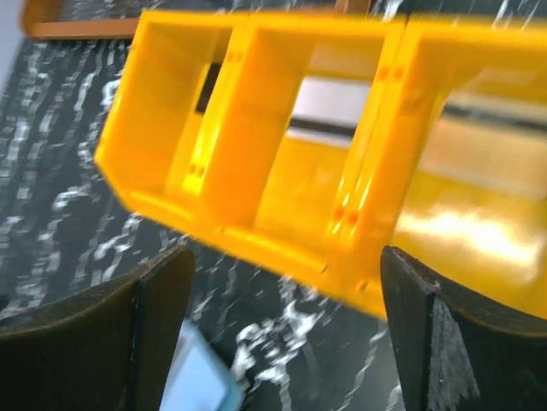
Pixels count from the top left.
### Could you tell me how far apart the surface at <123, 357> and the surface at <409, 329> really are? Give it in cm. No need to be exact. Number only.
8

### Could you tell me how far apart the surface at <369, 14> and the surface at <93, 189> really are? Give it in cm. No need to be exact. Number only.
36

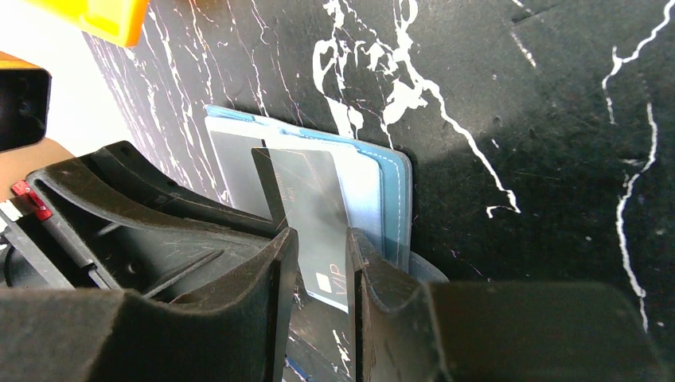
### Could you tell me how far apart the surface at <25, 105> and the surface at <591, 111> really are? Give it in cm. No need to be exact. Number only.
24

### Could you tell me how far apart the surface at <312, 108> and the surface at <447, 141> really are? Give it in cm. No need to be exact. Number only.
7

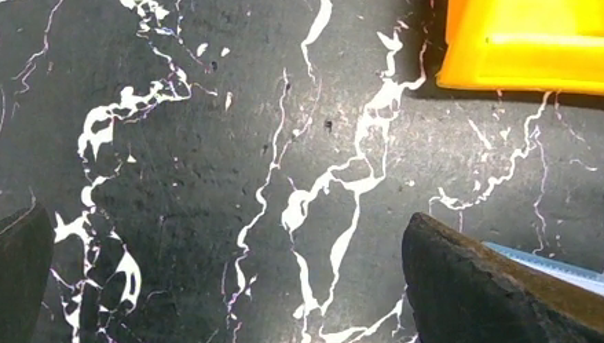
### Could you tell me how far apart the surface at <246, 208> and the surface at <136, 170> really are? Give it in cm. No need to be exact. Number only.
6

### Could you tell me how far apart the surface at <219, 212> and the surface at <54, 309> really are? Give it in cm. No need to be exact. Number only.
10

